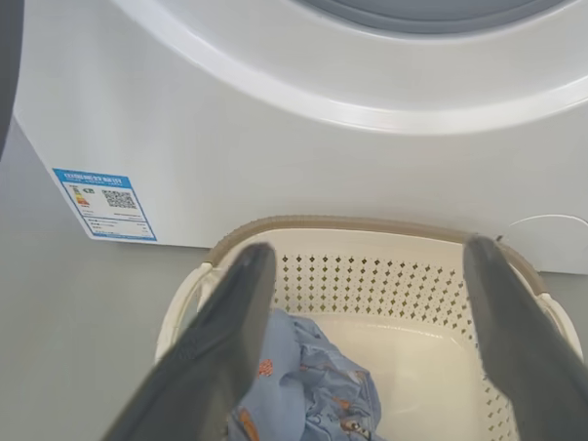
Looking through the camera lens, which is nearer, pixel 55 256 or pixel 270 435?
pixel 270 435

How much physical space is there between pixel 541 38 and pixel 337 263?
26.5cm

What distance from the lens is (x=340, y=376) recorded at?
16.45 inches

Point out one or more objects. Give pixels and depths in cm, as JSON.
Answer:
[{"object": "little blue label", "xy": [102, 204], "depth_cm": 48.7}]

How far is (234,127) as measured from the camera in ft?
1.25

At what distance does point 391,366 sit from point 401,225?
0.15 meters

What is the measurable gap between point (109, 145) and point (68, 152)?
3.8cm

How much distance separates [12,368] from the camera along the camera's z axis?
505 mm

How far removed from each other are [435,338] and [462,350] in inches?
1.20

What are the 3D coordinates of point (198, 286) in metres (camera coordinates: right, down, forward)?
(-0.069, 0.047, 0.377)

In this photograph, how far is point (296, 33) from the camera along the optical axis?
0.32m

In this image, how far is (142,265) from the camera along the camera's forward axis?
0.57 m

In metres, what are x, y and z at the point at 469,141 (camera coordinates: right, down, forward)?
(0.139, -0.062, 0.363)

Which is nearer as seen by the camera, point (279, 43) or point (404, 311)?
point (279, 43)

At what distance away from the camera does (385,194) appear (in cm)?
43.2

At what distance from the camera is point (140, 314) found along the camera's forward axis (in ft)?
1.76

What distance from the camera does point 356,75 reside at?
1.134ft
